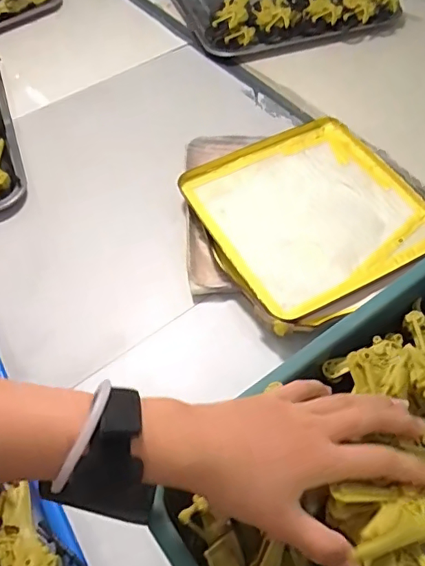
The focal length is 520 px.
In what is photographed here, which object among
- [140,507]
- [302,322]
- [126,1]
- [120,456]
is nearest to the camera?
[120,456]

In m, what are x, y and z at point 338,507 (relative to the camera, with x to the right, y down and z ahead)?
(0.075, 0.134, 0.309)

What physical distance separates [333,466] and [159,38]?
2.683ft

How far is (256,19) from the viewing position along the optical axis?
81.5 cm

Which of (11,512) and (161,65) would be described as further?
(161,65)

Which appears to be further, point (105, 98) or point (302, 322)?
point (105, 98)

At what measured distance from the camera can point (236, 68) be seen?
2.578 feet

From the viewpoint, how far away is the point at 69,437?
0.273 m

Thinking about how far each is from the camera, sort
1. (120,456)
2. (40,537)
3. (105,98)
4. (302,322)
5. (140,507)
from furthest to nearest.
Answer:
(105,98)
(302,322)
(40,537)
(140,507)
(120,456)

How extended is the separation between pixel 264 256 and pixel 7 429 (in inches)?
14.18

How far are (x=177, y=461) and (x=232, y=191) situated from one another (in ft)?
1.315

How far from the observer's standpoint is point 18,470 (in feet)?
0.896

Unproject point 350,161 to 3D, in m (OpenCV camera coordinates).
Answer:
(0.174, -0.153, 0.651)

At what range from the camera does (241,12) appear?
794mm

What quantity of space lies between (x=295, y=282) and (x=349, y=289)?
0.057 m

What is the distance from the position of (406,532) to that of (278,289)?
0.983 ft

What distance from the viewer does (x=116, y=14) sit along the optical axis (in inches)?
35.65

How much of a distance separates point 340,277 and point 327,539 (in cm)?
31.1

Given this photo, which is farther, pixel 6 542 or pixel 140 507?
pixel 6 542

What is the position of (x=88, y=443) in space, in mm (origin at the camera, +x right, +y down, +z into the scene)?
(-65, 84, 273)

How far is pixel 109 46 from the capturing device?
913 mm

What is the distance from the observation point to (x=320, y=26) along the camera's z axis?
0.803 m

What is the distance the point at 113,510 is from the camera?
0.320 meters
